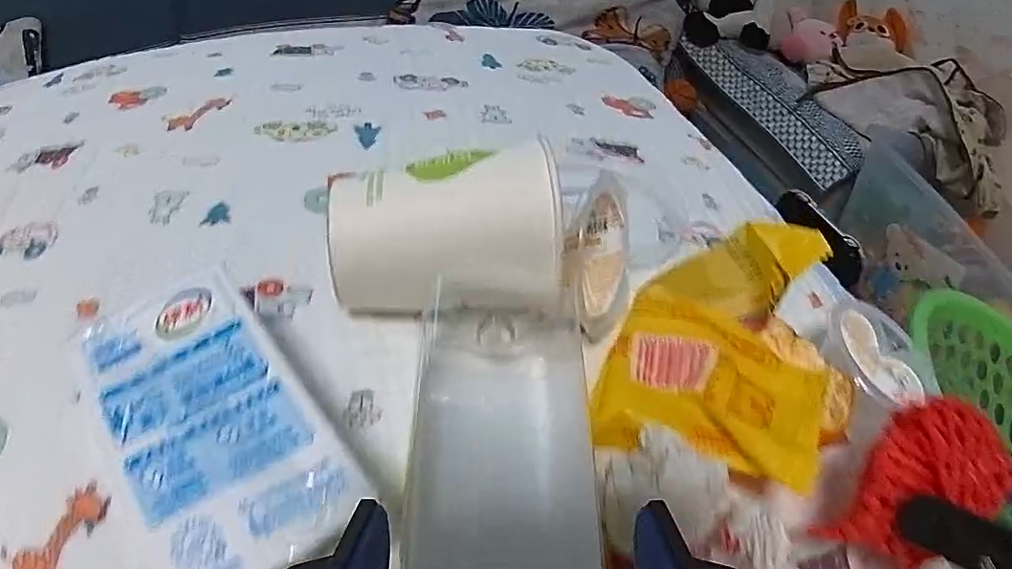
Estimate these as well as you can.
Sliding the yellow wrapper straight sideways out of the frame, which way is the shorter trip, left or right? Answer: Right.
If you edit the photo so the white paper cup and the yellow wrapper trade places, would the white paper cup then be on the left or right of the yellow wrapper? Answer: Right.
If an object at the centre and the blue-and-white carton at pixel <202, 404> were listed from left to right, would the blue-and-white carton at pixel <202, 404> be listed after or before the centre object? Answer: Before.
